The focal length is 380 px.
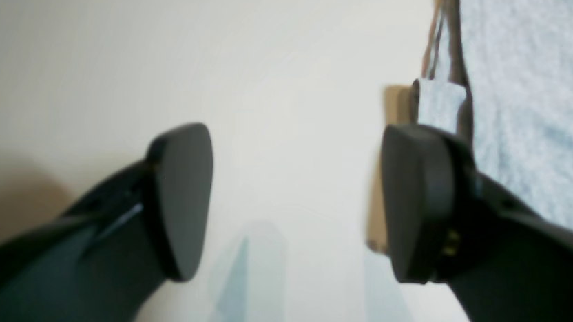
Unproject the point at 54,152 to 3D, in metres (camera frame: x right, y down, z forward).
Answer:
(-0.124, -0.004, 0.206)

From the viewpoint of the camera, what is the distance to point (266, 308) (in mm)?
177

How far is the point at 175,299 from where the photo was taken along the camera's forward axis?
180 mm

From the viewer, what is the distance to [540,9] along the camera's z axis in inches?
8.86

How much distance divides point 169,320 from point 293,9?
7.31 inches

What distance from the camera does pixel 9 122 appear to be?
21.3cm

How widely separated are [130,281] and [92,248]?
1.5 cm

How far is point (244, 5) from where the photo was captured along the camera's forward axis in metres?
0.232

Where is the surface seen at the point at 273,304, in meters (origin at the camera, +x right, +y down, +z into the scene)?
(-0.006, 0.068, 0.178)

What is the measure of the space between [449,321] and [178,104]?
0.179 meters

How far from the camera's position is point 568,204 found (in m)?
0.189

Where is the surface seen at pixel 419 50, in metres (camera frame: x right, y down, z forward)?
(0.078, -0.065, 0.218)

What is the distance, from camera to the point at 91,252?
70mm

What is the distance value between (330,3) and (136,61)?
0.398ft

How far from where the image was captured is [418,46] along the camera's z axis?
21.9cm

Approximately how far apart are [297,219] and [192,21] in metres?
0.135

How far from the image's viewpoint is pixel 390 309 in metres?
0.175

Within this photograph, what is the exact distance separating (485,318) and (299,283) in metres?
0.114
